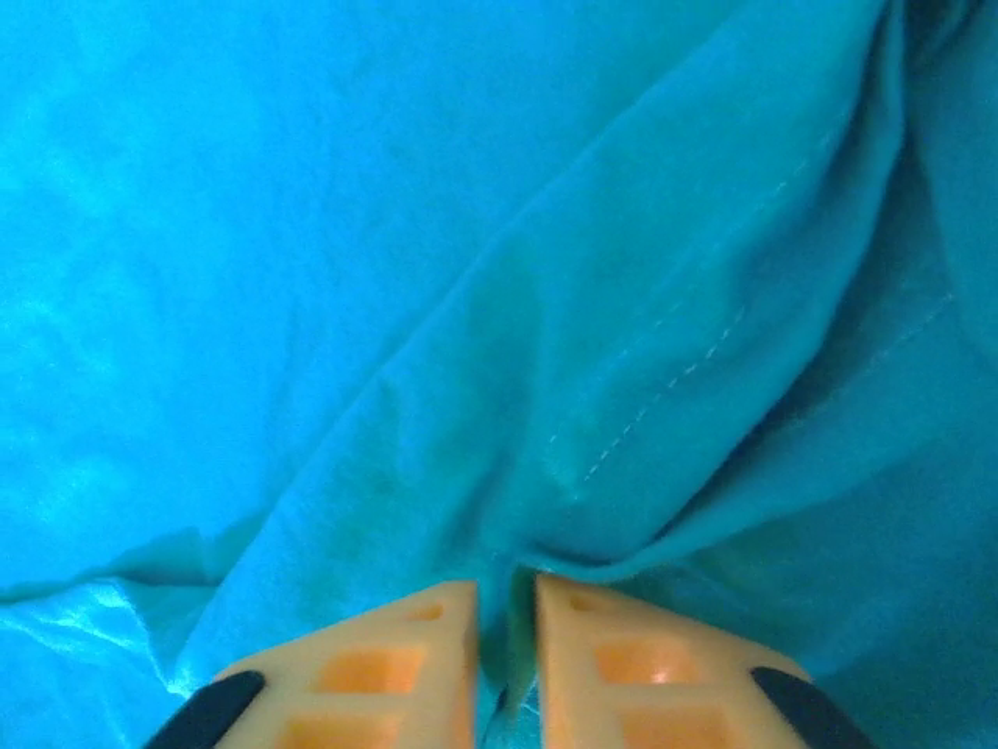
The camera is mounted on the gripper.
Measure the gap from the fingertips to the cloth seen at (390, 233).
Roughly 63 mm.
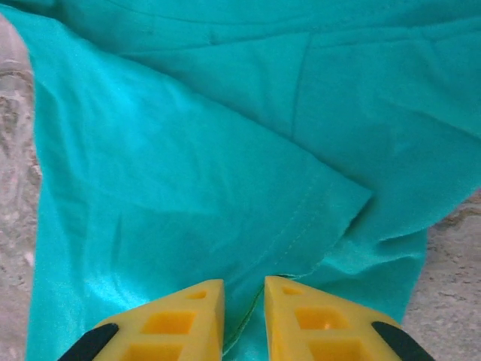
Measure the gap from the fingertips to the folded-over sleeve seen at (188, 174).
Roughly 63 mm.
